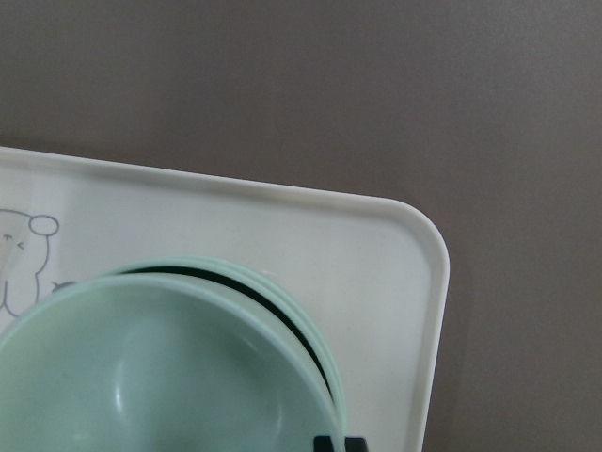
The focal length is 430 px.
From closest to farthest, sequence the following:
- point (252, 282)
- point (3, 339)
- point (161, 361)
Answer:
point (3, 339), point (161, 361), point (252, 282)

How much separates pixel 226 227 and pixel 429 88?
0.424 feet

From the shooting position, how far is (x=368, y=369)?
228 millimetres

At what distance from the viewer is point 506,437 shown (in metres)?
0.223

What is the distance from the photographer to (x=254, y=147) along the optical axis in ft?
0.777

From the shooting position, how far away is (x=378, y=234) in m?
0.227

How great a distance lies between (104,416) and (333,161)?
168 millimetres

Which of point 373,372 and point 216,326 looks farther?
point 373,372

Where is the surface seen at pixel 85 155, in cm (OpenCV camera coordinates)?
(-12.5, -3.9, 25.0)

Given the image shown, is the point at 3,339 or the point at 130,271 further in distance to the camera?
the point at 130,271

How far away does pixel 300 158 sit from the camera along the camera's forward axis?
0.234 meters

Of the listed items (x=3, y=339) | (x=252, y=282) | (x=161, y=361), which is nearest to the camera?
(x=3, y=339)

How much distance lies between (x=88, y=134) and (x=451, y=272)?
0.215m

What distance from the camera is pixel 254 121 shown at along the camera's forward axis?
0.236 m

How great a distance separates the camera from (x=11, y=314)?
257mm

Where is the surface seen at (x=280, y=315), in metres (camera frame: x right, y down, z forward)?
(-0.011, 0.048, 0.230)

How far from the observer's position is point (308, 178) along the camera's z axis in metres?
0.233

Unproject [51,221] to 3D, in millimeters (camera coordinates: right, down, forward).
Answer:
(-145, -2, 251)

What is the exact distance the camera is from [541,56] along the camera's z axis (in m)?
0.217

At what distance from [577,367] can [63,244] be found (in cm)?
28.4

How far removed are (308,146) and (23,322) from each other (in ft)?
0.512

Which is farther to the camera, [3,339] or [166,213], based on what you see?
[166,213]
